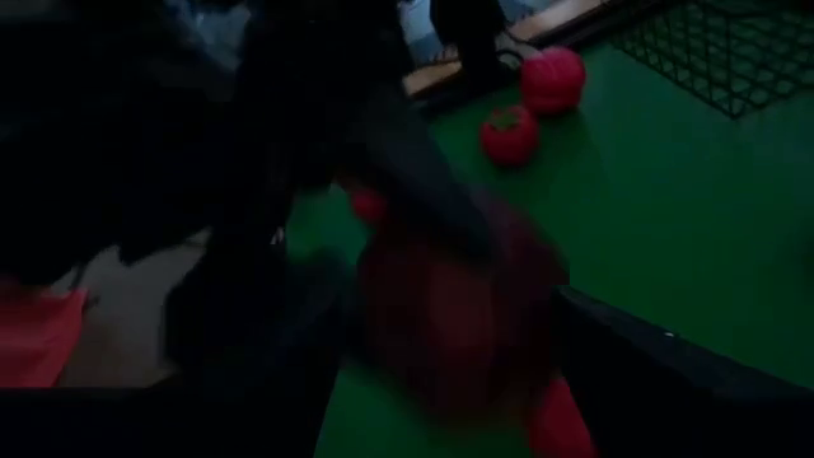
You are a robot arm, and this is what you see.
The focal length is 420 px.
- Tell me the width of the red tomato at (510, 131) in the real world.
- 6.3cm.
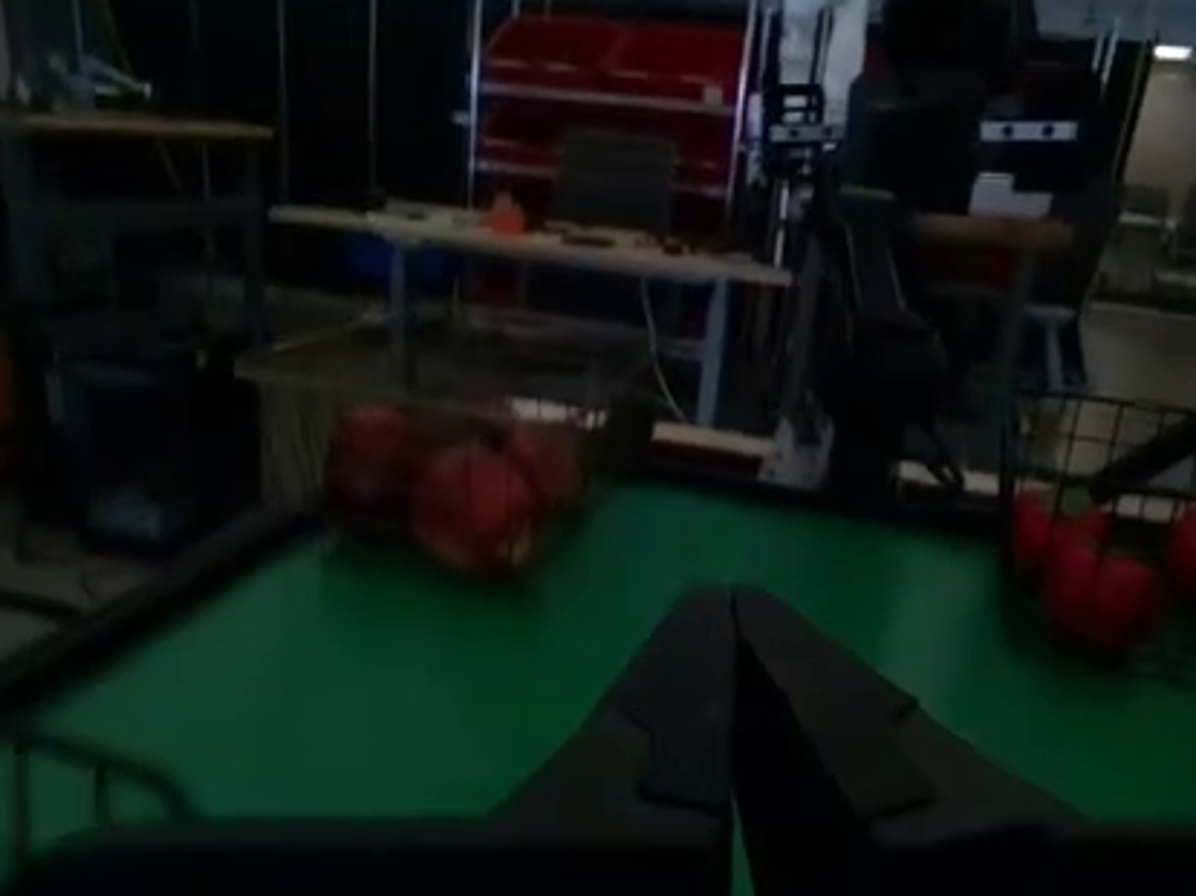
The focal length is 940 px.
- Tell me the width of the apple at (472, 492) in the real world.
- 8.5cm.
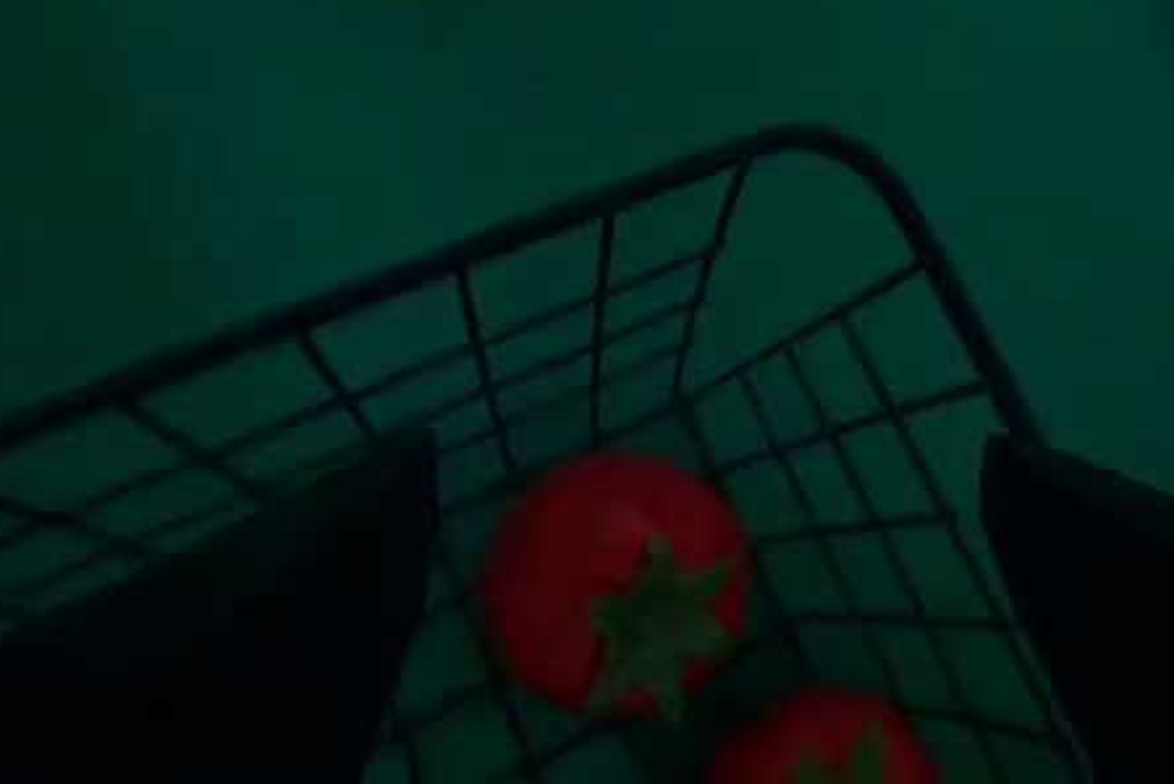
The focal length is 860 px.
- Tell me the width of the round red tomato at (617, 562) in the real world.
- 6.4cm.
